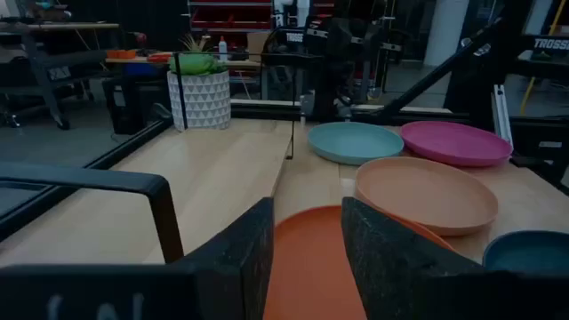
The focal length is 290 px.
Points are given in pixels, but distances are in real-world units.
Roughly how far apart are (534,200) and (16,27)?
153.85 inches

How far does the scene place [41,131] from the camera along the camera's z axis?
2960 millimetres

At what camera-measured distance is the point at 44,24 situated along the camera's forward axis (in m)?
2.964

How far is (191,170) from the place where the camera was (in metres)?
0.430

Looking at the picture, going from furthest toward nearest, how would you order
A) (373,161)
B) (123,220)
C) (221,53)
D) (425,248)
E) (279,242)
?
(221,53), (373,161), (123,220), (279,242), (425,248)

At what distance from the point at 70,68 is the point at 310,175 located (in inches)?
161.53

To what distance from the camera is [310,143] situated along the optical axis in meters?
0.555

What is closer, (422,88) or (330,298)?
(330,298)

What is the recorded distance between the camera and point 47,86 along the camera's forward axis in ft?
9.765

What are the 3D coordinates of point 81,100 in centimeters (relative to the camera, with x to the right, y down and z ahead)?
(-292.4, -89.6, 405.4)

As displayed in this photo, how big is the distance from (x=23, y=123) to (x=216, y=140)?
12.557ft

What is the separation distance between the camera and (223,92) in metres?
0.651

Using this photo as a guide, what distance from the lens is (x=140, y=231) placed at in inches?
13.04

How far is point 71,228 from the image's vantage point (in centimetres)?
33.9

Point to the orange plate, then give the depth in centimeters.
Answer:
(311, 268), 29.5 centimeters

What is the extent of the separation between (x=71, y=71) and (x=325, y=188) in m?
4.155

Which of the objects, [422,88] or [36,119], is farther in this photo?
[36,119]

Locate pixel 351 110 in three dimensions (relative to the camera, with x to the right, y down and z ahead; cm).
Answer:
(16.9, -13.6, 74.8)
